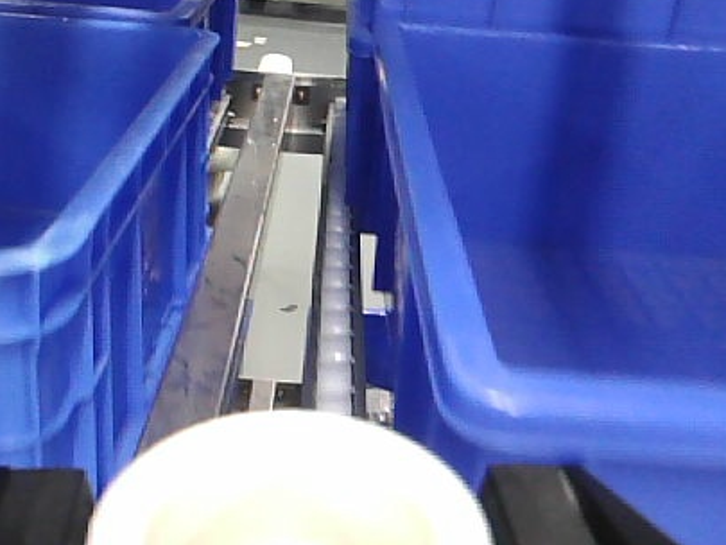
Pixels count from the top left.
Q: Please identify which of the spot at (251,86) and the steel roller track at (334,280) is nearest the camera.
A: the steel roller track at (334,280)
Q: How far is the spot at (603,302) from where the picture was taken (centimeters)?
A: approximately 65.2 cm
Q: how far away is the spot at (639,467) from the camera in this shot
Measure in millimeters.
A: approximately 270 mm
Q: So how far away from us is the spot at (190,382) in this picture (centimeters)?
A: approximately 52.1 cm
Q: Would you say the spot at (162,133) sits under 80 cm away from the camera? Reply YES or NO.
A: YES
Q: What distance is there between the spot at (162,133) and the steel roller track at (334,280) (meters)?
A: approximately 0.280 m
